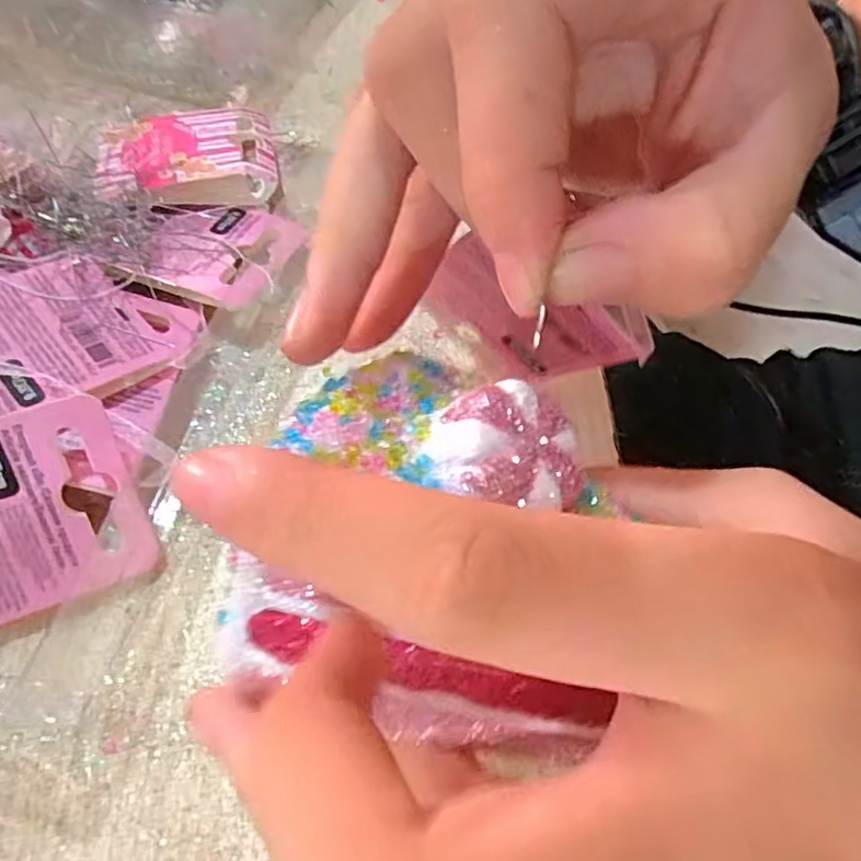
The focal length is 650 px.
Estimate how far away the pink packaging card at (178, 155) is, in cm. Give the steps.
Endpoints: (99, 155), (277, 155)
Physical size ≈ 6.1 cm
Size in pixels = 277 − 99 = 178 px
Depth = focal length × physical size ÷ size in pixels = 650 × 6.1 ÷ 178 = 22.3 cm
